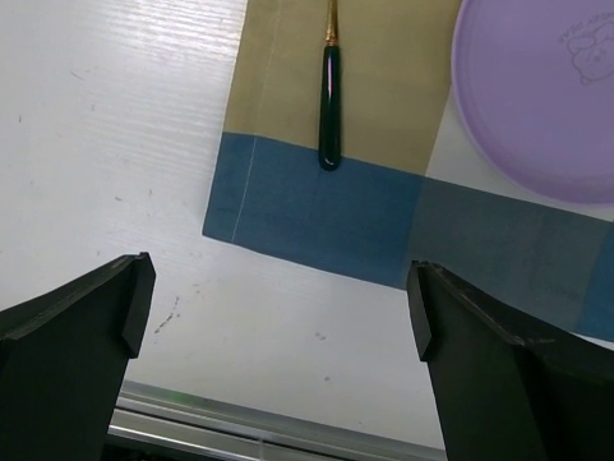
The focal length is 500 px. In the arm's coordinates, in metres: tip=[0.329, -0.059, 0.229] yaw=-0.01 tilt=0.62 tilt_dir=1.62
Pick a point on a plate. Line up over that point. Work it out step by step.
Plate: at (580, 40)
Spot straight below the gripper: (303, 158)
Gap right in the picture: about 0.177 m
Gap up in the picture: about 0.082 m
Picture right, in the arm's axes = (cos(yaw), sin(yaw)) = (cos(-0.01), sin(-0.01)) = (1.000, -0.010)
Picture up, in the arm's axes = (-sin(yaw), cos(yaw)) = (0.010, 1.000)
Move = gap right * picture right + gap up * picture up = 0.177 * (1.000, -0.010) + 0.082 * (0.010, 1.000) = (0.178, 0.080) m
New position = tip + move = (0.329, -0.059) + (0.178, 0.080) = (0.507, 0.021) m
Length of the move = sqrt(0.178^2 + 0.080^2) = 0.195 m
Already lined up (within 0.02 m)? 0.195 >= 0.02, so no
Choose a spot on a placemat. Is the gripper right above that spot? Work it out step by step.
Placemat: at (613, 273)
Spot straight below the gripper: (303, 158)
Gap right in the picture: about 0.228 m
Gap up in the picture: about -0.080 m
Picture right, in the arm's axes = (cos(yaw), sin(yaw)) = (cos(-0.01), sin(-0.01)) = (1.000, -0.010)
Picture up, in the arm's axes = (-sin(yaw), cos(yaw)) = (0.010, 1.000)
Move = gap right * picture right + gap up * picture up = 0.228 * (1.000, -0.010) + (-0.080) * (0.010, 1.000) = (0.227, -0.082) m
New position = tip + move = (0.329, -0.059) + (0.227, -0.082) = (0.556, -0.141) m
Length of the move = sqrt(0.227^2 + (-0.082)^2) = 0.241 m
Lined up (within 0.02 m)? 0.241 >= 0.02, so no
